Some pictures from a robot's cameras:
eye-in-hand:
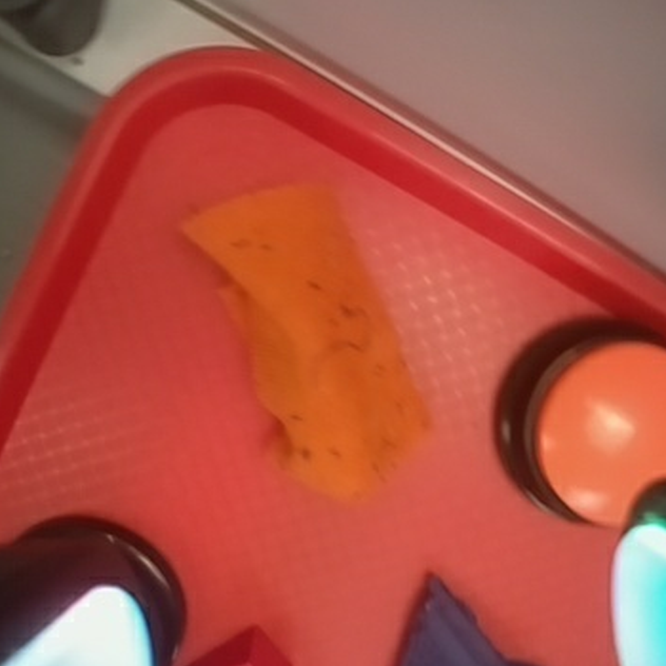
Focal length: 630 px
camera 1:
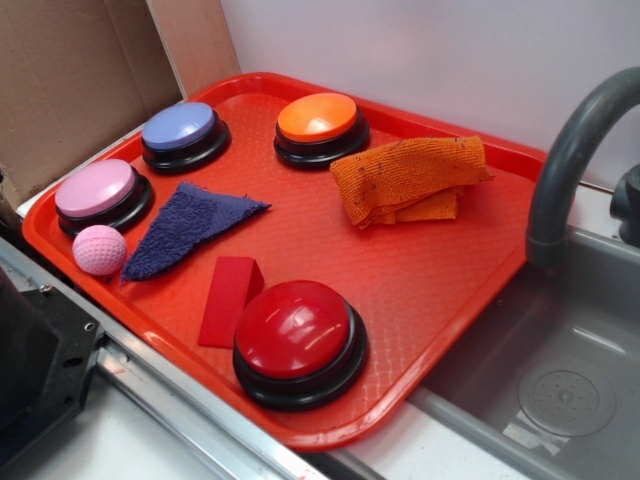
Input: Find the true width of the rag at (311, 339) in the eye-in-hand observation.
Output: 5.3 cm.
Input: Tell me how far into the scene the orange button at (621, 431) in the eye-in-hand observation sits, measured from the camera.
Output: 24.2 cm.
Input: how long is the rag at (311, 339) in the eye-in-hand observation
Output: 10.7 cm.
